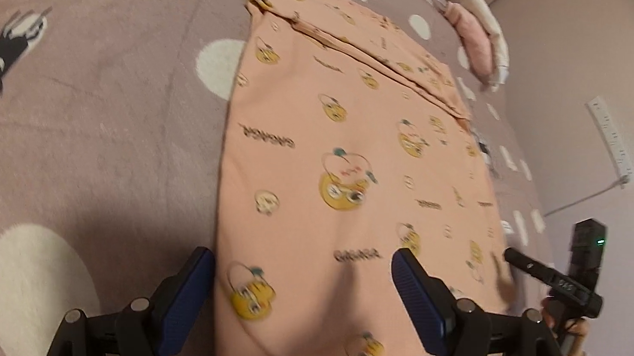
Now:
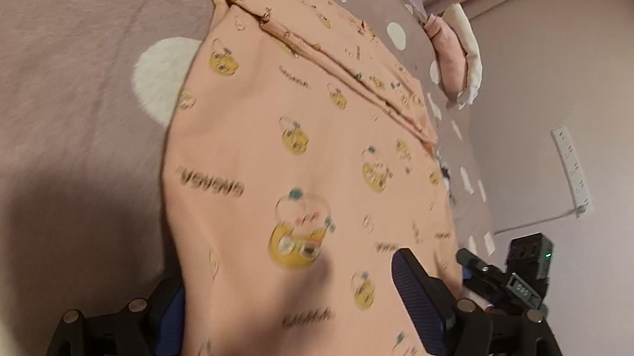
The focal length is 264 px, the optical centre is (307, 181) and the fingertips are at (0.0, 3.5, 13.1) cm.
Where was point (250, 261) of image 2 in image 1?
[304, 200]
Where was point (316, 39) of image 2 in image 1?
[343, 33]
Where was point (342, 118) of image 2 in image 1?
[375, 96]
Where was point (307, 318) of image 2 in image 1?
[358, 255]
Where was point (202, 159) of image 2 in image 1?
[259, 121]
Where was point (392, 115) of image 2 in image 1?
[423, 95]
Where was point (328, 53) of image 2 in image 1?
[355, 44]
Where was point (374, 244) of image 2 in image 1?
[416, 200]
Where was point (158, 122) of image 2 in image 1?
[221, 97]
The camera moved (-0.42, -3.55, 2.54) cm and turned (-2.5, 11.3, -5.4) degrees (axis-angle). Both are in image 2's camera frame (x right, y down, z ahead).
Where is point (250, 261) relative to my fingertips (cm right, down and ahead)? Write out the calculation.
Match in image 1: (304, 200)
Lens distortion: small
Without the rotation = (304, 200) rotated by (2.5, -11.3, 5.4) degrees = (250, 186)
Parallax in y = 186 − 261 = -75 px
Pixels from centre = 186 − 181 = 5 px
Depth = (focal length × move down − pixels from centre × move ahead) ÷ parallax = (264 × (-3.55) − 5 × 2.54) ÷ (-75) = (-937.2 − 12.7) ÷ (-75) = -949.9 ÷ (-75) = 12.7 cm
Right of the camera ≈ -2.9 cm
Down from the camera ≈ 4.1 cm
From the fingertips = (right, down, depth) − fingertips = (-2.9, 4.1, 12.7) − (0.0, 3.5, 13.1) = (-2.9, 0.6, -0.4) cm
Between the fingers? maybe
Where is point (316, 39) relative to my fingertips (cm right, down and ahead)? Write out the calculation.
Match in image 1: (343, 33)
Lens distortion: too large to triangulate
Depth by eye ≈ 23.2 cm
Right of the camera ≈ 0.9 cm
Down from the camera ≈ -14.0 cm
From the fingertips = (right, down, depth) − fingertips = (0.9, -14.0, 23.2) − (0.0, 3.5, 13.1) = (0.9, -17.5, 10.1) cm
Between the fingers? no
